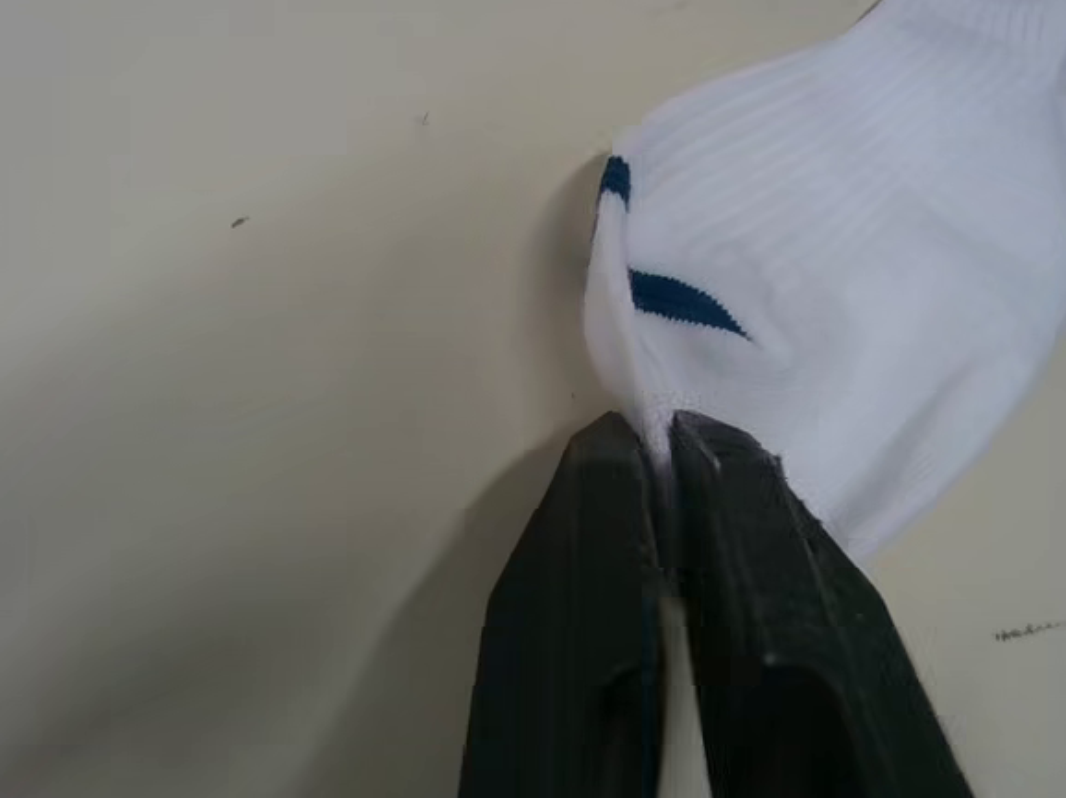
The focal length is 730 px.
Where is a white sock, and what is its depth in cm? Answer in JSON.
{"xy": [854, 233], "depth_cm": 12.8}
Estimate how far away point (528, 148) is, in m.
0.117
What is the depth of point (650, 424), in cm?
8.9
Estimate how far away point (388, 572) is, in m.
0.086
